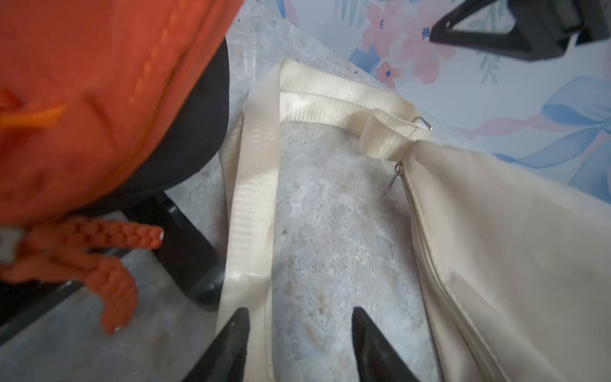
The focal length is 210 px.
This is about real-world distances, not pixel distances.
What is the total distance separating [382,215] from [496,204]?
82mm

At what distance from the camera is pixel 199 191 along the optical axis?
17.5 centimetres

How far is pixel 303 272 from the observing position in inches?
6.31

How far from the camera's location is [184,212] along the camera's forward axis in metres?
0.163

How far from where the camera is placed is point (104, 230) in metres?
0.095

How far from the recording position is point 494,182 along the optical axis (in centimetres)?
13.6

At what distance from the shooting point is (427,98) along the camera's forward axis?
0.352 metres

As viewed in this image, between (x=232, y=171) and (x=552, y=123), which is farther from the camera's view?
(x=552, y=123)

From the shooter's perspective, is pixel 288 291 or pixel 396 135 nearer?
pixel 288 291

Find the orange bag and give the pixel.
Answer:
[82,98]

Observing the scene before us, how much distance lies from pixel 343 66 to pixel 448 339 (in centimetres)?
32.8

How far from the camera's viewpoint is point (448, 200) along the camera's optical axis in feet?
0.501

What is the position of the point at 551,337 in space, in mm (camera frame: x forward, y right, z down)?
(123, 145, 77)

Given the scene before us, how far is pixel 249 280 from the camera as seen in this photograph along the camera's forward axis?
131mm

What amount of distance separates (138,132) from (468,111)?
41.3 centimetres

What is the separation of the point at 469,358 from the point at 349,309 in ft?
0.262

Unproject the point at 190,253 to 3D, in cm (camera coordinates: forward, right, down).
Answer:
(12.7, -6.6, 3.3)

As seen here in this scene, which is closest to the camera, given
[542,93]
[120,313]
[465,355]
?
[120,313]
